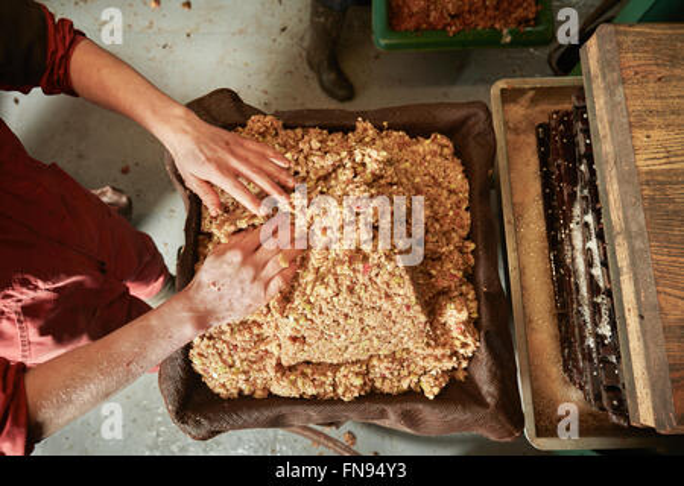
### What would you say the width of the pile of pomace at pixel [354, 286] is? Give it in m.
0.400 m

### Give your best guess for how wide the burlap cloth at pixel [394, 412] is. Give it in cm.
54.4 cm

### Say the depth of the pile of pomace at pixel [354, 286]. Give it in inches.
27.4 in

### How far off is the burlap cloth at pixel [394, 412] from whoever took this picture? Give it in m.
0.749 m

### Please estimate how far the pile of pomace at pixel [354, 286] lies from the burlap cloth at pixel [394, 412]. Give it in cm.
18.7 cm

